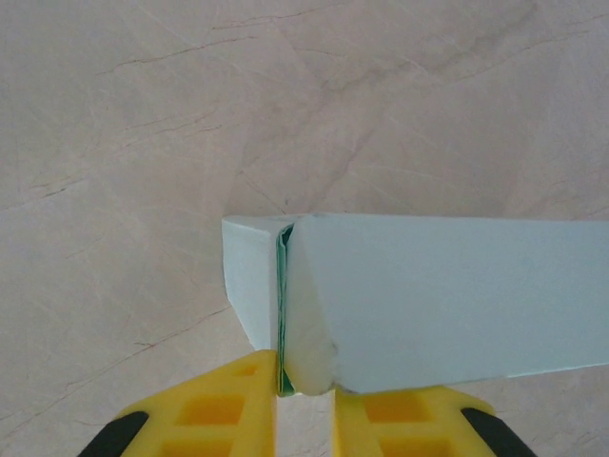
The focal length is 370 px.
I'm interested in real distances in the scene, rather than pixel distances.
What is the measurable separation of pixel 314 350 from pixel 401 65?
7.01 inches

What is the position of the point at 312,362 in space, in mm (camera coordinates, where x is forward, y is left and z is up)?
(79, -3, -28)

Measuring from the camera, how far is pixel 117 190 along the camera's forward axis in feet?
0.543

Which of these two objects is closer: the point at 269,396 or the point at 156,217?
the point at 269,396

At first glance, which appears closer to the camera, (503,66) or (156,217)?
(156,217)

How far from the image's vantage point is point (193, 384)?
0.239 feet

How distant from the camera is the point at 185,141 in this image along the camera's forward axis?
6.80 inches

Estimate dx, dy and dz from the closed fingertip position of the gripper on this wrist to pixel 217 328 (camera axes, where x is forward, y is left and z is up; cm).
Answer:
(9.0, 4.1, -1.3)

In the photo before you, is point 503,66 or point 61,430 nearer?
point 61,430

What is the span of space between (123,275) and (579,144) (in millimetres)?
289

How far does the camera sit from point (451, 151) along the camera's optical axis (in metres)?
0.217

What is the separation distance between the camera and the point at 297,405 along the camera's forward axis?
199mm

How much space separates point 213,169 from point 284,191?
3.7 cm

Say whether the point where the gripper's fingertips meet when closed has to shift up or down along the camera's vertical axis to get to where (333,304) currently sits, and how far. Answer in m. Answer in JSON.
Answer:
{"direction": "up", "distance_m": 0.020}

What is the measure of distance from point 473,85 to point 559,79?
70 mm

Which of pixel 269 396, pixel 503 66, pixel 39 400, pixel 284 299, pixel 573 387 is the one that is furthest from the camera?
pixel 573 387

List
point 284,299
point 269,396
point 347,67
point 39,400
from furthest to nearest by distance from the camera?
point 347,67 → point 39,400 → point 284,299 → point 269,396

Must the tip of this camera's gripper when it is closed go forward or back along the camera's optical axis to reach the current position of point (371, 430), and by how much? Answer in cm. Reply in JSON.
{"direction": "back", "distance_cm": 3.5}

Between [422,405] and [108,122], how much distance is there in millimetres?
163

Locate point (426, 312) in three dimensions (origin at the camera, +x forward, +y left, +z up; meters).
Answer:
(0.083, -0.028, -0.018)

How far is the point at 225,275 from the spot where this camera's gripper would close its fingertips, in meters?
0.095

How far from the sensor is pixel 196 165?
175 millimetres

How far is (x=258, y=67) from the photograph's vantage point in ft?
0.592

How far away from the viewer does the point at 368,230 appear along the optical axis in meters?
0.090

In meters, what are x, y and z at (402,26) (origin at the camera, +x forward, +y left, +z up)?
(0.202, -0.057, 0.111)

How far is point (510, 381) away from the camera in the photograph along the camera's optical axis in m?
0.244

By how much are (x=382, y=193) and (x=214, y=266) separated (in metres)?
0.097
